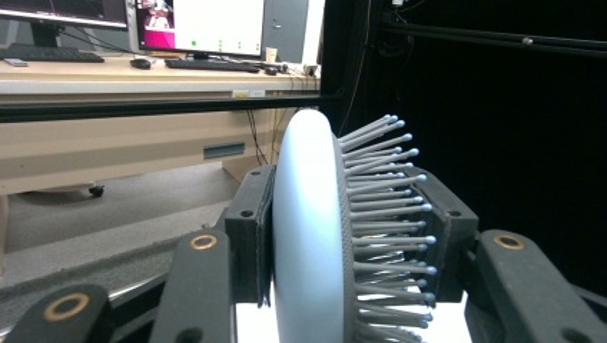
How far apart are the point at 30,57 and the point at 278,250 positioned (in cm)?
149.6

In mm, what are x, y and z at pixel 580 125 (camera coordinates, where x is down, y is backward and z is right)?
(-135, -891, 799)

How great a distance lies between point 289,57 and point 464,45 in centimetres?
424.1

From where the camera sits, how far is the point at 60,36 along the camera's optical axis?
137.1 cm

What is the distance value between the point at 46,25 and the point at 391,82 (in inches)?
59.09

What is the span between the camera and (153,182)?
188.0 cm

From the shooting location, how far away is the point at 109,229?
1448 mm

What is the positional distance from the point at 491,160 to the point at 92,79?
1436 mm

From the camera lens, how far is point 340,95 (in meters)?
1.383

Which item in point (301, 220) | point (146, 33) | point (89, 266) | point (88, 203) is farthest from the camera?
point (88, 203)

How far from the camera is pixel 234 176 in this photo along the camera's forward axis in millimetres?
2038

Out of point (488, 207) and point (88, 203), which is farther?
point (88, 203)

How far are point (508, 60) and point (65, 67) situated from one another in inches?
60.40

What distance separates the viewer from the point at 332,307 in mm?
71

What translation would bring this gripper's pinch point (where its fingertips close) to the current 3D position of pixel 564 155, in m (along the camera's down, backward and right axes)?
(-0.058, -0.824, 0.783)

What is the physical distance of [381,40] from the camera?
4.383 ft

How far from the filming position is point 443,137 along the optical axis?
1276 millimetres

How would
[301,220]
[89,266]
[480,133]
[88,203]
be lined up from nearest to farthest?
[301,220], [480,133], [89,266], [88,203]

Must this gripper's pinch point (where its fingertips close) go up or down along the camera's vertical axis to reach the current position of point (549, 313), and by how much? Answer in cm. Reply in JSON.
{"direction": "down", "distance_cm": 1.6}

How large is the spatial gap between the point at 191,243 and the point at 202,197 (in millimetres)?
1810

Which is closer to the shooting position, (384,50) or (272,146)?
(384,50)

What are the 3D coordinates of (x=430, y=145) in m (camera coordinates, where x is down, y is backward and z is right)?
(-0.114, -1.334, 0.542)

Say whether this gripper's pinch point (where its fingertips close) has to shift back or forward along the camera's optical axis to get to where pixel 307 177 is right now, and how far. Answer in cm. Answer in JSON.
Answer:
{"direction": "back", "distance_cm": 3.4}

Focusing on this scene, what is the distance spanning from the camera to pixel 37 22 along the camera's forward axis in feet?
4.023

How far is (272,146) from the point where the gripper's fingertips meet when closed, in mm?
1564

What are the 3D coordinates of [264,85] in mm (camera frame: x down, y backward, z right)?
(-403, -1444, -186)

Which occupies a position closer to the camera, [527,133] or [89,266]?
[527,133]
